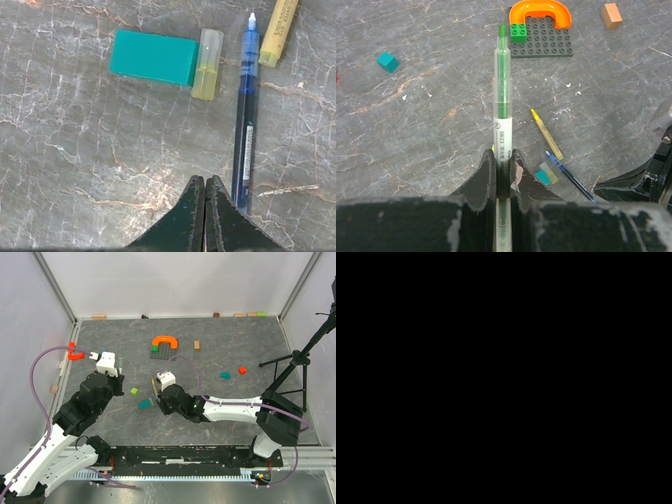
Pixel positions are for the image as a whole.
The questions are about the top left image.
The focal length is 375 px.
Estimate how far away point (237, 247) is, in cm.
7.9
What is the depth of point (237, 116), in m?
0.210
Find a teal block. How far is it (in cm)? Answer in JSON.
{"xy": [153, 58], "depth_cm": 21.2}
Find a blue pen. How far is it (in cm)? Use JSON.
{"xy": [245, 110], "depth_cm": 20.6}
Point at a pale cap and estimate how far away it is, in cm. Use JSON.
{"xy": [206, 64], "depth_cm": 21.0}
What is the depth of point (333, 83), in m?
0.202
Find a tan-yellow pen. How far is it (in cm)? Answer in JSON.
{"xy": [287, 2], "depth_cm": 19.7}
